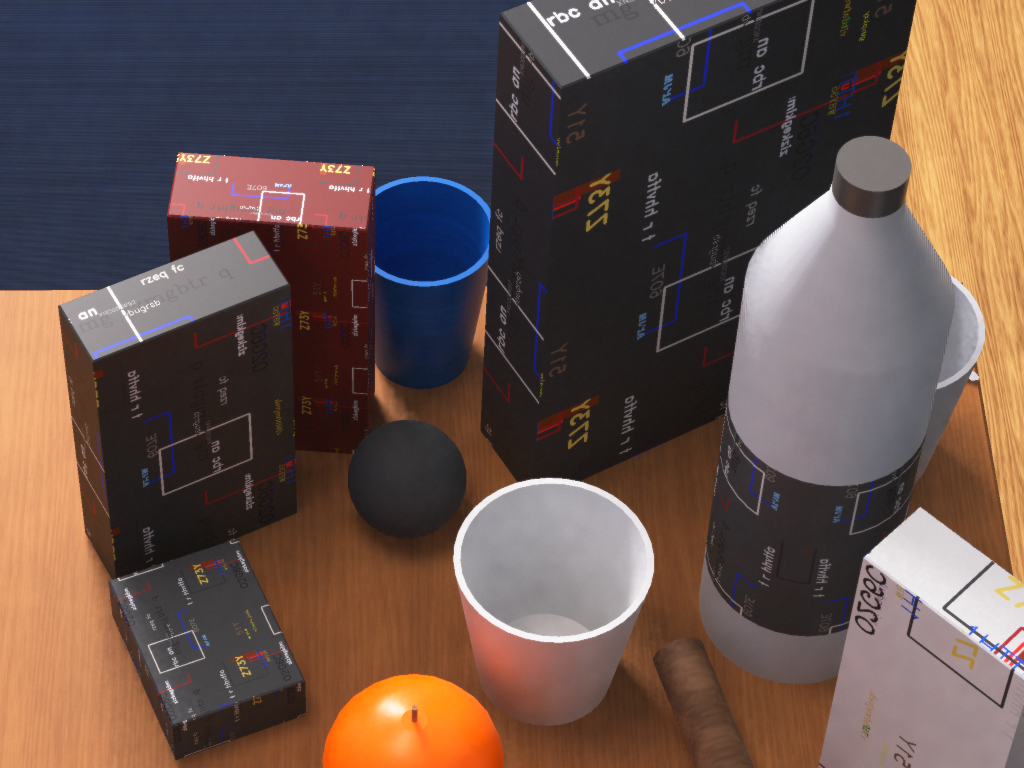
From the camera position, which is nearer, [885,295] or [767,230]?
[885,295]

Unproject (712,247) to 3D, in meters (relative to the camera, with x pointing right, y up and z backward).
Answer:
(0.092, 0.063, -1.440)

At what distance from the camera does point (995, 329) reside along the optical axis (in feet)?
8.94

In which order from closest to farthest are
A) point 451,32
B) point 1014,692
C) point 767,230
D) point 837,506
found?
point 1014,692, point 837,506, point 767,230, point 451,32

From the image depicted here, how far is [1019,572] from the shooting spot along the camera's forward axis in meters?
2.56

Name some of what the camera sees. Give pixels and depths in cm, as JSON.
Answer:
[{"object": "box", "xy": [183, 405], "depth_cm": 140.1}, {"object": "cup", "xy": [554, 588], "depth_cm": 146.3}]

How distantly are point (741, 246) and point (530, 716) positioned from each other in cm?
23.8

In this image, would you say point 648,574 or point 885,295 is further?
point 648,574

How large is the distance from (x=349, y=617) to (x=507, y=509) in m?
0.11

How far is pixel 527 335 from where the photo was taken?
143.7 centimetres

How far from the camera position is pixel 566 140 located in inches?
51.98

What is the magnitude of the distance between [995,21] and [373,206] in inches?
64.36

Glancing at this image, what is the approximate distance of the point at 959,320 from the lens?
4.903 feet

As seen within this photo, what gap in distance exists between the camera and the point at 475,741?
1358 millimetres

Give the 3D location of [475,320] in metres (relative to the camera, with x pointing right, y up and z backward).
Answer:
(-0.018, 0.031, -1.538)

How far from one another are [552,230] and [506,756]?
24.7 centimetres

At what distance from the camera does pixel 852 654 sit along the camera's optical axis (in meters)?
1.33

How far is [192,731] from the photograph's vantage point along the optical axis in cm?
140.9
